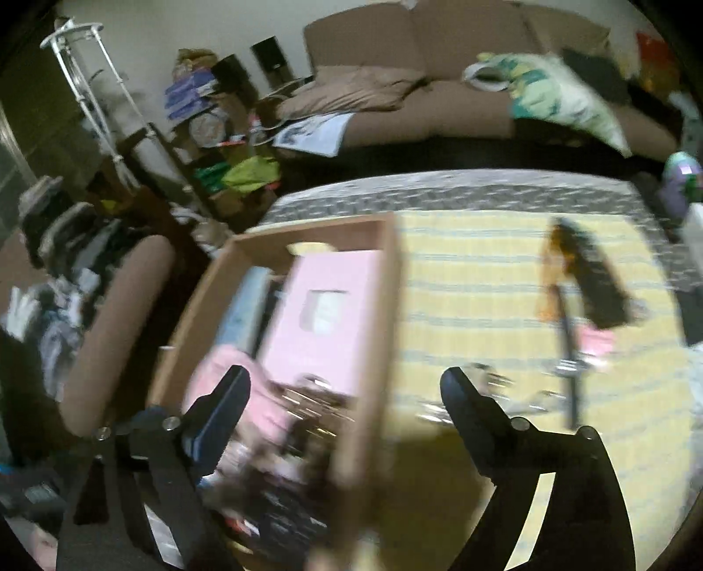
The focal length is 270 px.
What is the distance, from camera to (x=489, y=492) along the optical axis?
16.4 cm

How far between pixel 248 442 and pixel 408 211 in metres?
0.376

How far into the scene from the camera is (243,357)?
0.804 feet

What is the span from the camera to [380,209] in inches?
17.17

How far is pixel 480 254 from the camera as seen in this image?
1.050 ft

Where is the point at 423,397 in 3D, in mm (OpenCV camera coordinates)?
(75, 101, 239)

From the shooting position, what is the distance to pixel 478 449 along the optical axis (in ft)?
0.228

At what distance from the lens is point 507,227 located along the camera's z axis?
12.95 inches

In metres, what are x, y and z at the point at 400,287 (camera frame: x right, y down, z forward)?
(0.060, -0.005, 0.290)

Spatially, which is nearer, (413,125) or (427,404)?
(427,404)

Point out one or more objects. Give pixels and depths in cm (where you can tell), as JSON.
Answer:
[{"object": "brown sofa", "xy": [417, 66], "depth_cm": 94.1}, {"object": "black stick", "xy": [570, 351], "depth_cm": 20.7}, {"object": "flowered pillow", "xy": [563, 97]}]

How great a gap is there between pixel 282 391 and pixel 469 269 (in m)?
0.257

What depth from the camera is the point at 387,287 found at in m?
0.220

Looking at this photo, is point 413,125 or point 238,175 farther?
point 238,175

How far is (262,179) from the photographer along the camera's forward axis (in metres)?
1.159

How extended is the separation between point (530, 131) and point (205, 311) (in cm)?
99.9

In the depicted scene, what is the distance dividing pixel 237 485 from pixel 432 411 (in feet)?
0.624

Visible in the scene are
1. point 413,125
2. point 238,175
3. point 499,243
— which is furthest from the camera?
point 238,175
